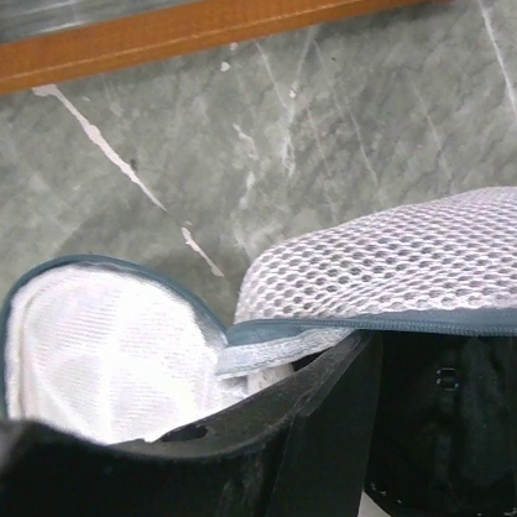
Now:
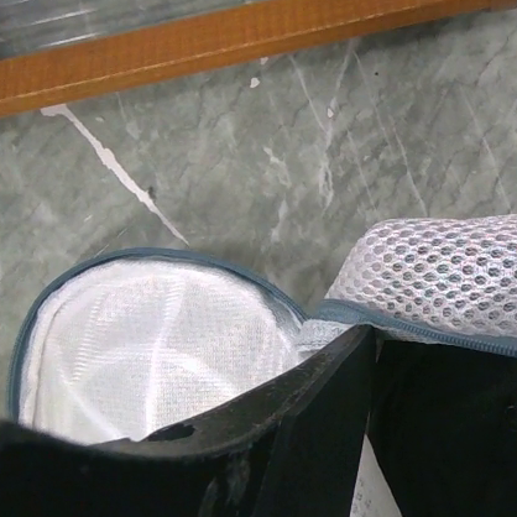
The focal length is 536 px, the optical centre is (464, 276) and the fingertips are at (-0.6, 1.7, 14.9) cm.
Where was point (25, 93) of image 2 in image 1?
[18, 74]
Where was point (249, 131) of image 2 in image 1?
[220, 110]
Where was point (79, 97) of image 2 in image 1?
[67, 77]
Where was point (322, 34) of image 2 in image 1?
[281, 22]
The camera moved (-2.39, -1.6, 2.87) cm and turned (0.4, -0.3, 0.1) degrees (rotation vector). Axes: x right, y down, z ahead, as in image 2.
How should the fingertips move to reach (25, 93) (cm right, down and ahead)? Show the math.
Same point in image 1: (18, 74)
Lens distortion: too large to triangulate
Depth ≈ 20.7 cm
Right of the camera ≈ -17.2 cm
Down from the camera ≈ -7.2 cm
From the fingertips = (right, down, depth) - fingertips = (-17.2, -7.2, 20.7) - (-0.6, 1.7, 14.9) = (-16.6, -8.9, 5.8) cm
Between the fingers? no
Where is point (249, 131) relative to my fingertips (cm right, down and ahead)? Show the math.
Same point in image 1: (220, 110)
Lens distortion: small
Corrected for the turn = (220, 110) rotated by (-0.4, 0.3, -0.1) degrees = (224, 115)
Parallax in x = 224 - 249 = -25 px
Pixels from centre = 224 - 464 = -240 px
Depth = (focal length × move right - pixels from centre × move ahead) / parallax = (536 × (-2.39) - (-240) × 2.87) / (-25) = (-1281.04 - (-688.8)) / (-25) = -592.24 / (-25) = 23.7 cm
Right of the camera = (x - centre x) × depth / focal length = (249 - 464) × 23.7 / 536 = -9.5 cm
Down from the camera = (y - centre y) × depth / focal length = (131 - 276) × 23.7 / 536 = -6.4 cm
From the fingertips = (right, down, depth) - fingertips = (-9.5, -6.4, 23.7) - (-0.6, 1.7, 14.9) = (-8.9, -8.1, 8.8) cm
Between the fingers? no
